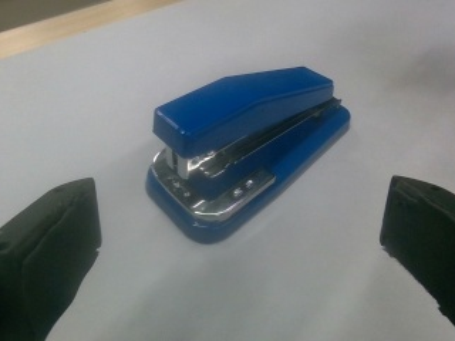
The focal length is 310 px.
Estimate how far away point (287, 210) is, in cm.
16.1
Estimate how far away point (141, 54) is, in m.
0.261
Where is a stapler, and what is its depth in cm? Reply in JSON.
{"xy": [245, 131], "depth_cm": 14.0}
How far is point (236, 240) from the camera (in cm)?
15.0
